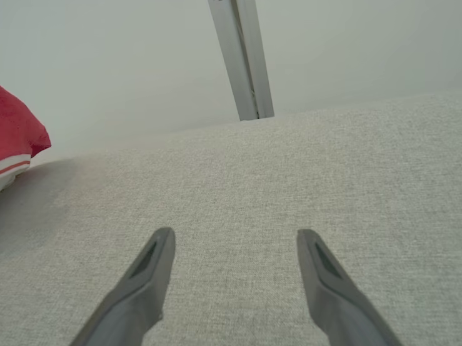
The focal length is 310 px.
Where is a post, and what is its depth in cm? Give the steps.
Position in the image: (241, 51)
Opposite edges: (223, 55), (263, 49)
Apparent span = sqrt((263 - 223)^2 + (55 - 49)^2) = 40 px
Physical span: about 7.7 cm
Distance from the camera = focal length * physical span / apparent span = 310 * 7.7 / 40 = 59.7 cm
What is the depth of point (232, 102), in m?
0.64
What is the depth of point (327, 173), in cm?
22.5
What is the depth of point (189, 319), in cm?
16.3
